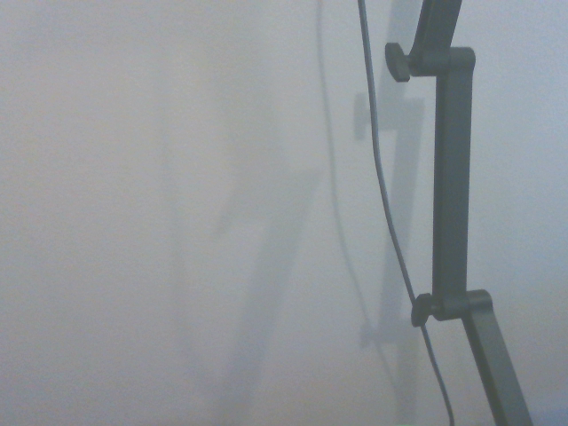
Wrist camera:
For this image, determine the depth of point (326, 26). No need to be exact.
Around 51cm
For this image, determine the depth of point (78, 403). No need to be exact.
Around 61cm
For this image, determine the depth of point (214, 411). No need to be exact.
Around 66cm
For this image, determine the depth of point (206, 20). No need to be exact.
Around 49cm
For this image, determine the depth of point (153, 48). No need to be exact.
Around 49cm
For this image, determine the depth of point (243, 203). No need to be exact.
Around 56cm
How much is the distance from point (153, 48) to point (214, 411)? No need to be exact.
Around 43cm
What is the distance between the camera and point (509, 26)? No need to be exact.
Around 56cm
